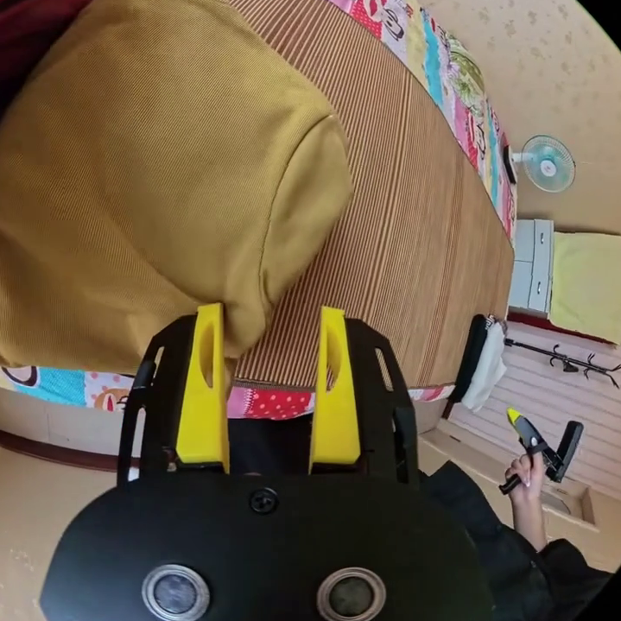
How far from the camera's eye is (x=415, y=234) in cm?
43.2

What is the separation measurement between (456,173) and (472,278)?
12.60 inches

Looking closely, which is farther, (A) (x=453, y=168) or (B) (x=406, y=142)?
(A) (x=453, y=168)

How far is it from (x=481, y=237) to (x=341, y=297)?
27.96 inches

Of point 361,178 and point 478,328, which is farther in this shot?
point 478,328

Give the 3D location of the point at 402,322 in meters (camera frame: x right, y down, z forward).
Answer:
(0.176, 0.022, 0.447)

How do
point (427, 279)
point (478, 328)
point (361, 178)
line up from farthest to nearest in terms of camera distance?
point (478, 328) → point (427, 279) → point (361, 178)

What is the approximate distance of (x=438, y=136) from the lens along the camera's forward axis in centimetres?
46.9

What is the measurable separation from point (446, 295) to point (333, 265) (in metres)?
0.389

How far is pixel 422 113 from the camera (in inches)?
16.34

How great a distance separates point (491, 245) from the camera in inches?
31.69

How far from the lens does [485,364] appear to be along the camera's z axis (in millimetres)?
754

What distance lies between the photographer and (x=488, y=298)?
858 millimetres

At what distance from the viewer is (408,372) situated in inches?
19.77

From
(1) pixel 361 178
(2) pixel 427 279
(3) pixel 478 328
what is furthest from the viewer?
(3) pixel 478 328

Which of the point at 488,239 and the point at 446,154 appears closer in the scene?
the point at 446,154

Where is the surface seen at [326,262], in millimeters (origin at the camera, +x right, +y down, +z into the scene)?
(21, -61, 310)

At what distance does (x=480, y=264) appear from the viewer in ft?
2.404

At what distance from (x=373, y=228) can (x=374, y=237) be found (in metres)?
0.015

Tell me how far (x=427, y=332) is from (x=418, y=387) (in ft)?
0.447

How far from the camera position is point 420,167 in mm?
422

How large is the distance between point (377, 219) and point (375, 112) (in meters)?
0.192

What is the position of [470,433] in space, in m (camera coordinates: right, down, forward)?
(1.717, 1.254, 2.082)
